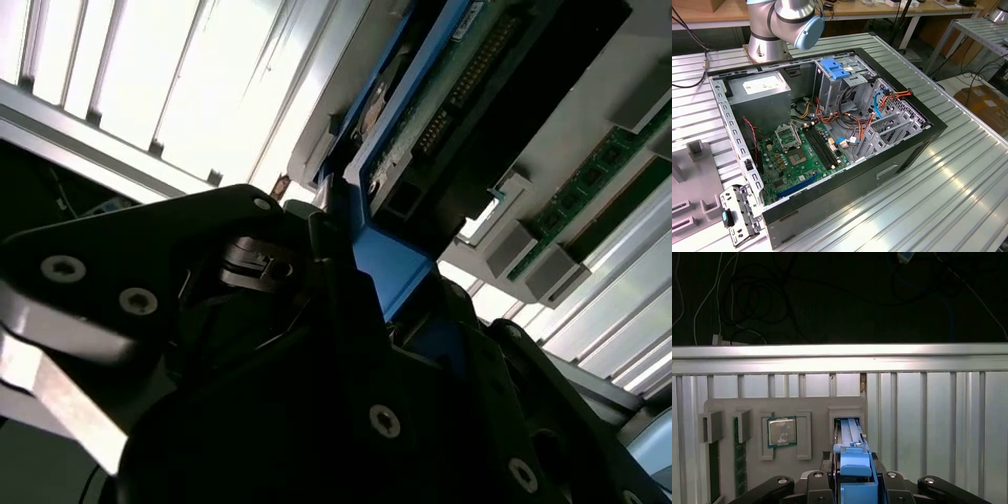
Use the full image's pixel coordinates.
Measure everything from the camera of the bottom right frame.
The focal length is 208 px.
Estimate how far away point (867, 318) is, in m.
1.098
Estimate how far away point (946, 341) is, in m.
1.118
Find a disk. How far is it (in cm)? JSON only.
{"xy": [851, 436], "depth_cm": 17.6}
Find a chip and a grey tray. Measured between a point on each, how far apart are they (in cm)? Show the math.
Chip: at (781, 432), depth ~ 25.5 cm
Grey tray: at (724, 409), depth ~ 25.8 cm
Difference across the image ~ 7.8 cm
Depth difference = 25.8 - 25.5 = 0.3 cm
Distance = sqrt(difference across the image**2 + depth difference**2) = sqrt(7.8**2 + 0.3**2) = 7.8 cm
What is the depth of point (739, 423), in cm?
24.0
